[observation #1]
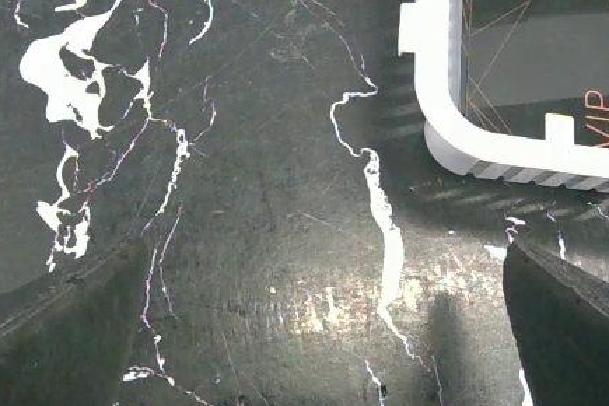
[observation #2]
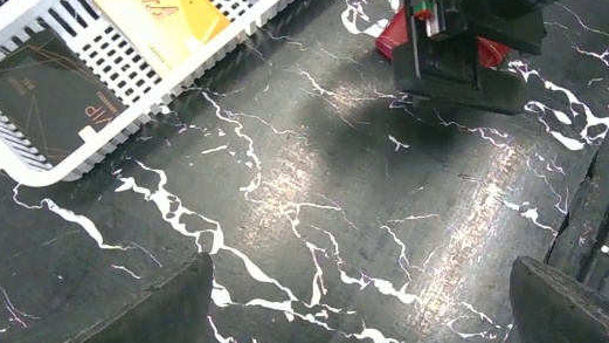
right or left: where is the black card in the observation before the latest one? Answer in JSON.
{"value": "right"}
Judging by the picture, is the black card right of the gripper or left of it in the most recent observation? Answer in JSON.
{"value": "left"}
